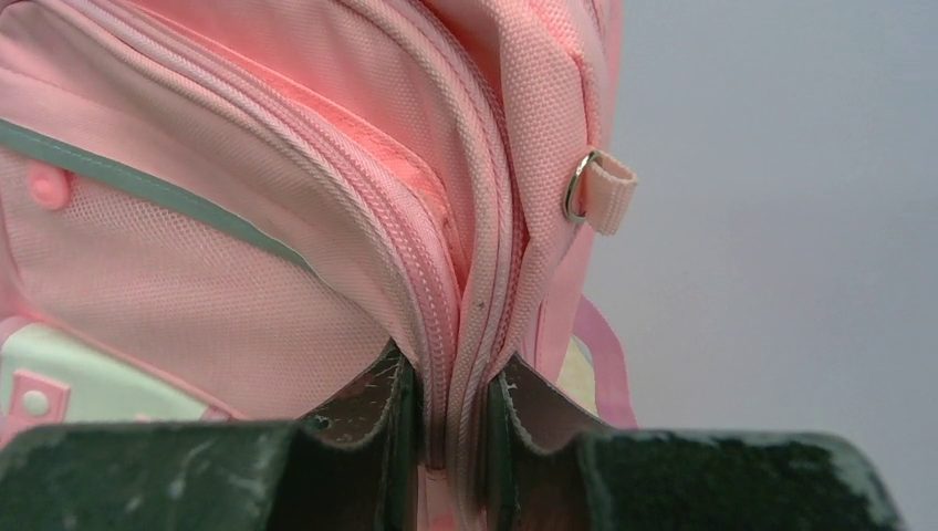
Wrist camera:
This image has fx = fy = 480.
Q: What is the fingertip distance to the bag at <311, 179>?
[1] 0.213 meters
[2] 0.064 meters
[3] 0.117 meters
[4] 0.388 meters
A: 2
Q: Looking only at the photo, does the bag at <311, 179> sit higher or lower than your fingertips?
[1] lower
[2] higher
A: 2
